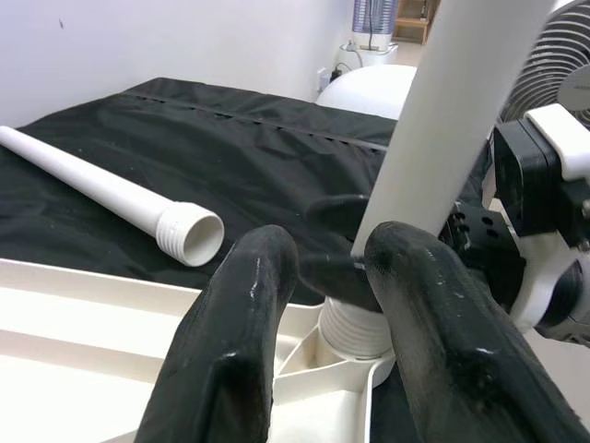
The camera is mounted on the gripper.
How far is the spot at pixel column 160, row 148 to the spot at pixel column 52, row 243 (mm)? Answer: 178 mm
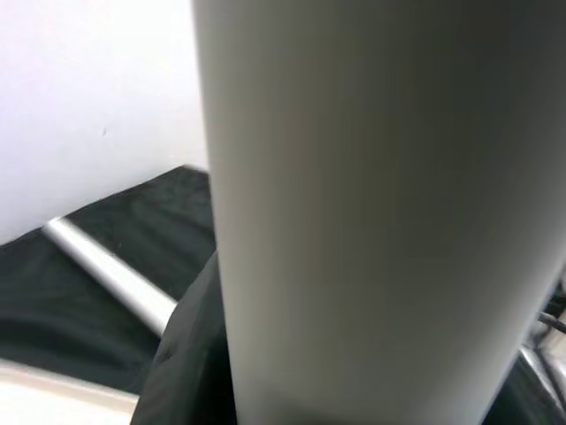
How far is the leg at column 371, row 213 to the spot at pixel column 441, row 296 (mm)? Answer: 16 mm
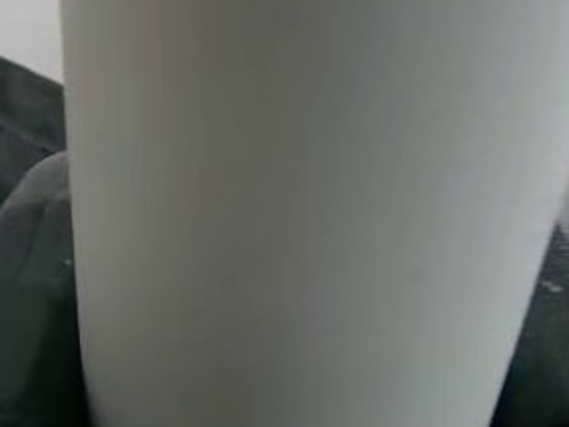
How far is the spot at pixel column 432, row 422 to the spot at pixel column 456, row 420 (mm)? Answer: 2 mm
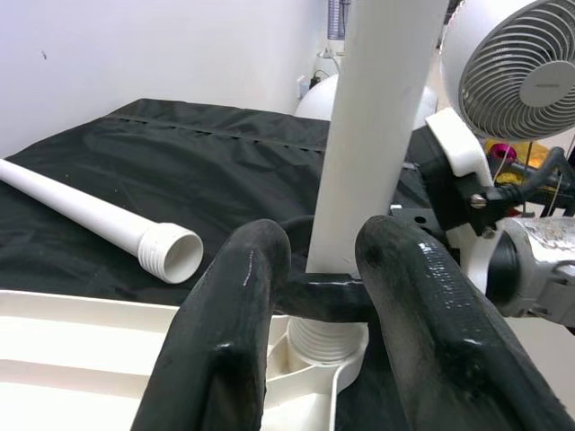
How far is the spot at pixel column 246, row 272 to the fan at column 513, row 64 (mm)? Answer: 541 mm
